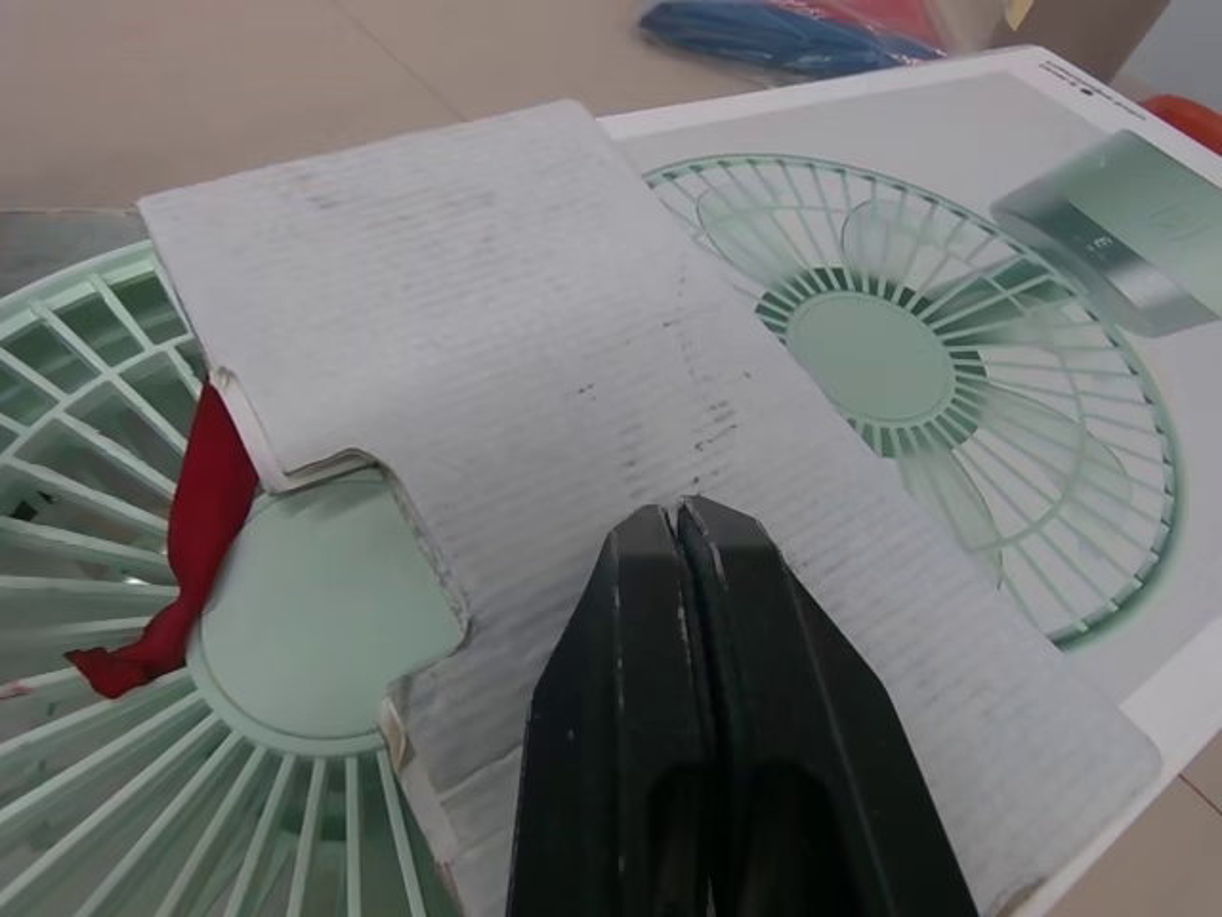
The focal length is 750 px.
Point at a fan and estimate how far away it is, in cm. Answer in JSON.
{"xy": [969, 362], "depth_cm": 13.0}
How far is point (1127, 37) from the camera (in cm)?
36.7
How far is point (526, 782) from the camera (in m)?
0.06
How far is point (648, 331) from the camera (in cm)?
12.2
